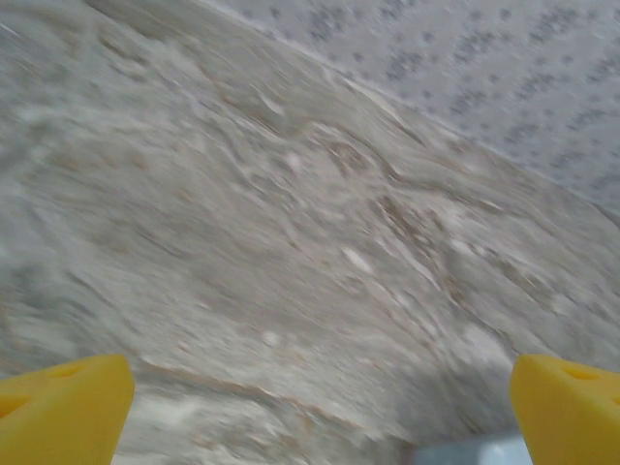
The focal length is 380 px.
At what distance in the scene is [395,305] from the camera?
34.3 centimetres

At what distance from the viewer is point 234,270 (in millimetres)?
282

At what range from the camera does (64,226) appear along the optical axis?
23.7 centimetres

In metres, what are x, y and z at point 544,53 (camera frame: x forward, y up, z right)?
(0.458, 0.218, 0.289)

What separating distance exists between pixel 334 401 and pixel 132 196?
0.676ft

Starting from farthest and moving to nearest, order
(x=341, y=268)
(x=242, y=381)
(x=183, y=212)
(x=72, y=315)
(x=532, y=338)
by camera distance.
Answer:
(x=532, y=338) > (x=341, y=268) > (x=183, y=212) > (x=242, y=381) > (x=72, y=315)

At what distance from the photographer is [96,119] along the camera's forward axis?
28.0 centimetres

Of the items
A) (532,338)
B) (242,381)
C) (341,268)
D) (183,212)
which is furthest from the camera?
(532,338)

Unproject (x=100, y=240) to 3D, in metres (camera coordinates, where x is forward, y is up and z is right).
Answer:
(0.244, -0.005, -0.134)

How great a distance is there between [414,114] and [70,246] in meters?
0.431

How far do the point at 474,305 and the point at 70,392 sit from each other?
0.393 metres

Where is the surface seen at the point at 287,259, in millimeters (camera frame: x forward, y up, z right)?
(308, -21, -17)

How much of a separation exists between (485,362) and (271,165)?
27.9 cm

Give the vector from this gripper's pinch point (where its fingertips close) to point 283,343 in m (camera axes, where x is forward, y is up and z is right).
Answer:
(0.181, -0.045, -0.020)

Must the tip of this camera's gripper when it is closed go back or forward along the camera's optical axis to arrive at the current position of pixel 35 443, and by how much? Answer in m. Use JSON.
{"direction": "back", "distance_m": 0.029}

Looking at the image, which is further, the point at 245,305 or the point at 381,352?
the point at 381,352

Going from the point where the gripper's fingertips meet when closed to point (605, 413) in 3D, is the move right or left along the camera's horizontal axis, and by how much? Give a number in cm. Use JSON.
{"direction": "right", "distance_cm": 4.9}

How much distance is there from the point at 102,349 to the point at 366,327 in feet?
0.640

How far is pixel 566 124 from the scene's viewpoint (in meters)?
0.546

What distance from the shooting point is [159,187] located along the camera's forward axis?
0.281 metres

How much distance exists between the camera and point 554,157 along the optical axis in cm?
60.0

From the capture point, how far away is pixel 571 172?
62.8 centimetres

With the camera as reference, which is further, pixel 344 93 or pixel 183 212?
pixel 344 93

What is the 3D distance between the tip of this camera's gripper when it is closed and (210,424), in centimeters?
17.0

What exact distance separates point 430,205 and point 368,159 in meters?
0.091

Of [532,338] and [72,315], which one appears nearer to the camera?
[72,315]

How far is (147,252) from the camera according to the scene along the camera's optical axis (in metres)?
0.256
